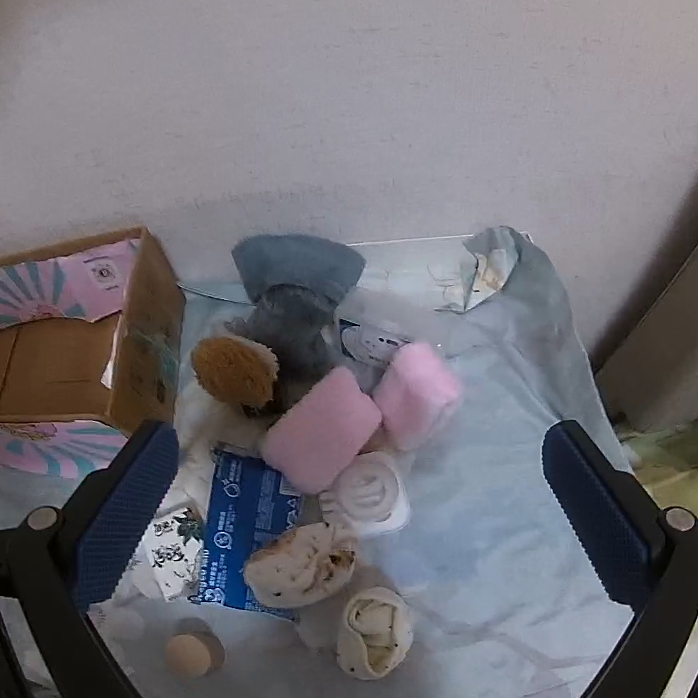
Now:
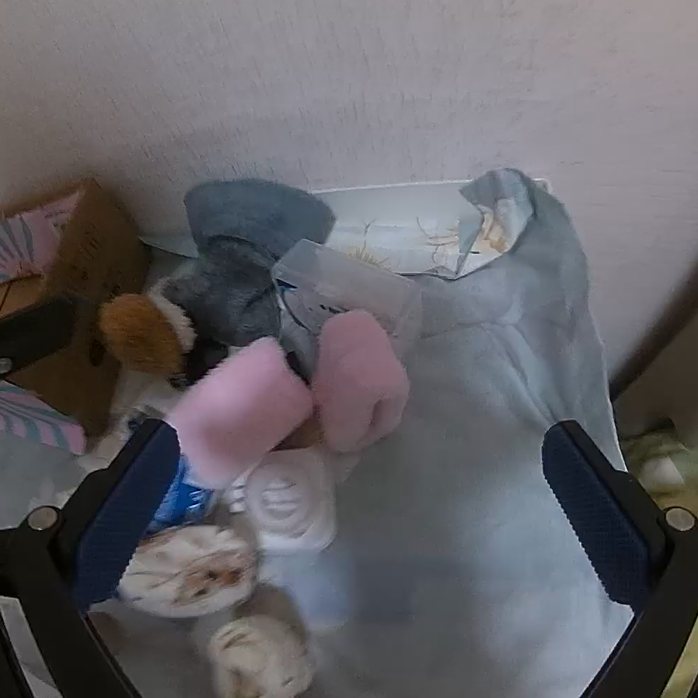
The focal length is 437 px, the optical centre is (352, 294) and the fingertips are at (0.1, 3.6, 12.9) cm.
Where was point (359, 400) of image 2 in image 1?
[426, 411]
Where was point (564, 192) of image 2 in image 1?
[542, 242]
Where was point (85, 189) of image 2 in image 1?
[140, 237]
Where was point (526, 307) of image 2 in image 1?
[518, 329]
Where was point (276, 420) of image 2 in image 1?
[358, 432]
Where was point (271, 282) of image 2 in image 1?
[332, 321]
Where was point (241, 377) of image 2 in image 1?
[329, 400]
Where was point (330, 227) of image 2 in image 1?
[360, 274]
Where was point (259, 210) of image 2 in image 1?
[317, 262]
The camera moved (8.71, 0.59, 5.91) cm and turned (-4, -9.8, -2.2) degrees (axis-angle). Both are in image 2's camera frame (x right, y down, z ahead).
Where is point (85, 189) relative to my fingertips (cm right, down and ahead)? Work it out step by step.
Same point in image 1: (140, 237)
Lens distortion: too large to triangulate
Depth ≈ 26.3 cm
Right of the camera ≈ -19.1 cm
Down from the camera ≈ -7.5 cm
From the fingertips = (right, down, depth) − fingertips = (-19.1, -7.5, 26.3) − (0.1, 3.6, 12.9) = (-19.2, -11.1, 13.4) cm
Is that point where the fingertips would close? no
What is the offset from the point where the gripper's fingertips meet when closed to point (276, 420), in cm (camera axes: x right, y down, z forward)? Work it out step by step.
Same point in image 1: (358, 432)
Lens distortion: small
Without the rotation = (358, 432) rotated by (4, 9.8, 2.2) degrees = (428, 403)
Parallax in x = 428 − 276 = 152 px
Pixels from centre = 428 − 352 = 76 px
Depth = (focal length × move right − pixels from centre × move ahead) ÷ parallax = (437 × 8.71 − 76 × 5.91) ÷ 152 = (3806.27 − 449.16) ÷ 152 = 3357.11 ÷ 152 = 22.1 cm
Right of the camera ≈ -4.0 cm
Down from the camera ≈ 6.7 cm
From the fingertips = (right, down, depth) − fingertips = (-4.0, 6.7, 22.1) − (0.1, 3.6, 12.9) = (-4.1, 3.1, 9.2) cm
Is that point where the fingertips would close? no
